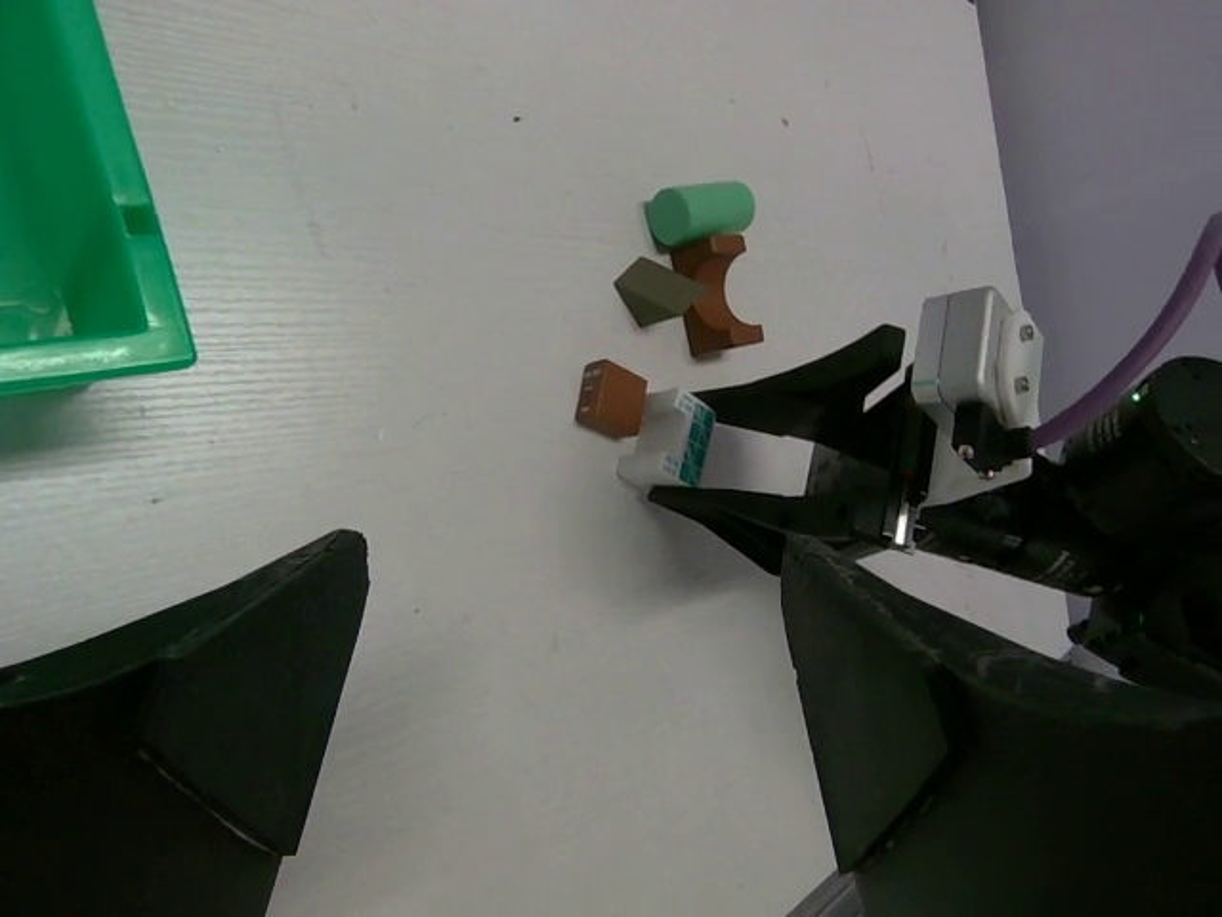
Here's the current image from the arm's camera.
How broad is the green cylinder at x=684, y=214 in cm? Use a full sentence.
The green cylinder at x=684, y=214 measures 2.6 centimeters across.
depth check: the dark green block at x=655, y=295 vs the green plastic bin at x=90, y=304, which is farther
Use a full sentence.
Of the dark green block at x=655, y=295 and the green plastic bin at x=90, y=304, the one sitting further away is the dark green block.
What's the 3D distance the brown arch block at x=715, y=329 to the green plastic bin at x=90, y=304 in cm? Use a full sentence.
A straight line from the brown arch block at x=715, y=329 to the green plastic bin at x=90, y=304 would be 28.4 centimeters long.
